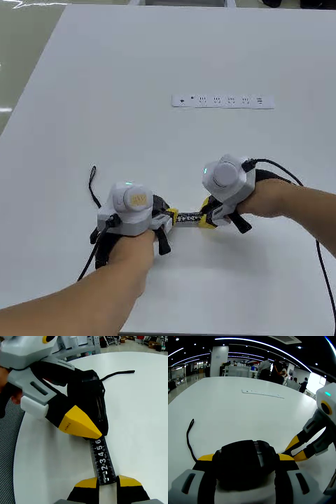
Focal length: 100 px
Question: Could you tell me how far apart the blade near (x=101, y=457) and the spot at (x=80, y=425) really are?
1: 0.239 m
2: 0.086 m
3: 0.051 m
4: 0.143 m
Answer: 3: 0.051 m

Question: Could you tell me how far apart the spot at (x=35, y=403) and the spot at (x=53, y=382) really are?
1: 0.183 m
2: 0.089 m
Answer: 2: 0.089 m

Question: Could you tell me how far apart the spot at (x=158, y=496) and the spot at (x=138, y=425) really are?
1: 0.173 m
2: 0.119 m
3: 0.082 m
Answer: 2: 0.119 m

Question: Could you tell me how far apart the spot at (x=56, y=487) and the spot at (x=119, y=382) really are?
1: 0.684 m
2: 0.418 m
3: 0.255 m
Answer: 3: 0.255 m

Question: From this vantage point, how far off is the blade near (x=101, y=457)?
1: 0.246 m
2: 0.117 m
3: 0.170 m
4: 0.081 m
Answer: 2: 0.117 m

